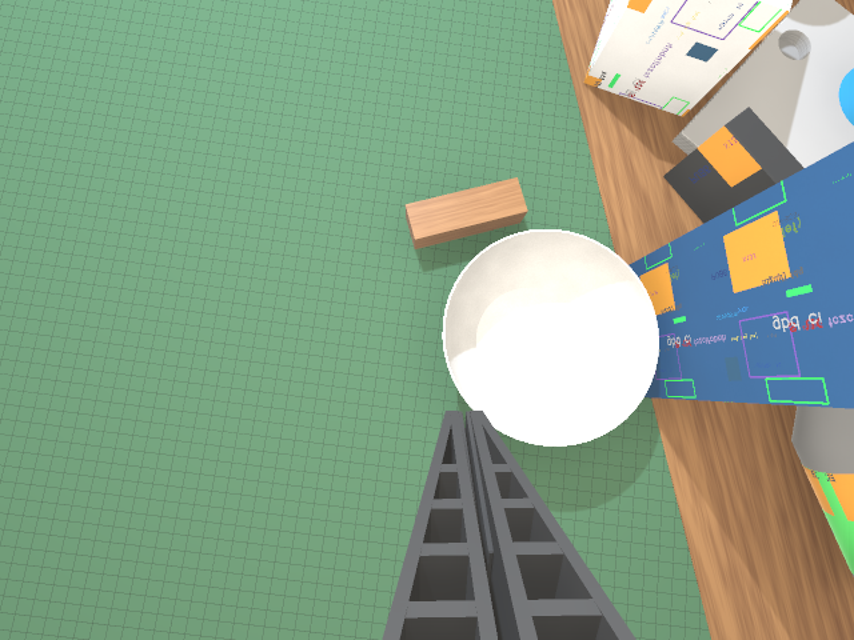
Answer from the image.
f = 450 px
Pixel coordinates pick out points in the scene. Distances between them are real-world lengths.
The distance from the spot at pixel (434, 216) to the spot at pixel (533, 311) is 0.081 m.
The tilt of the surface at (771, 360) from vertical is 0 degrees.
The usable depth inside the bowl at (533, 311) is 0.040 m.
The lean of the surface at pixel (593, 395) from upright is 36 degrees.
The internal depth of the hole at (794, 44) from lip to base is 0.009 m.
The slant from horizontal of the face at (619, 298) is 65 degrees.
